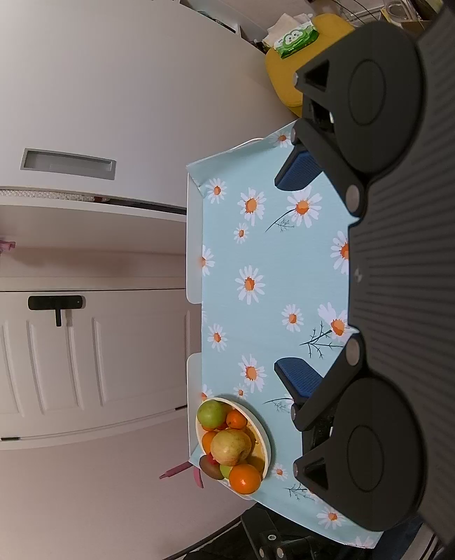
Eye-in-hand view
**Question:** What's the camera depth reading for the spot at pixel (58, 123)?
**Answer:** about 15.4 inches

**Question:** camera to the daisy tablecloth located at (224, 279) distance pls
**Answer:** about 19.0 inches

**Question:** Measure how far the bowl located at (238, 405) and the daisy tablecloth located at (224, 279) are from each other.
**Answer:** about 9.0 inches

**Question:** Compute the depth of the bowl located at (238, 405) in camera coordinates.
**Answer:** about 16.1 inches

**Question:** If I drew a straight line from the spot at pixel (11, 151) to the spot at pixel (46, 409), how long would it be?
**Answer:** about 47.9 inches

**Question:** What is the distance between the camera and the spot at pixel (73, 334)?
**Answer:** about 44.1 inches

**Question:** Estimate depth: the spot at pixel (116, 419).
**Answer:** about 48.6 inches

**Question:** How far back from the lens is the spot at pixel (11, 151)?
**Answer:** about 13.2 inches

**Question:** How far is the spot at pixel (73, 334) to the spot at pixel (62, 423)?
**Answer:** about 19.9 inches

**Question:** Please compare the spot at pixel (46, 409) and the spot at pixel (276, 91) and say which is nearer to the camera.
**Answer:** the spot at pixel (276, 91)

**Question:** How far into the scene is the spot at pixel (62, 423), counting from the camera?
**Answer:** about 40.7 inches

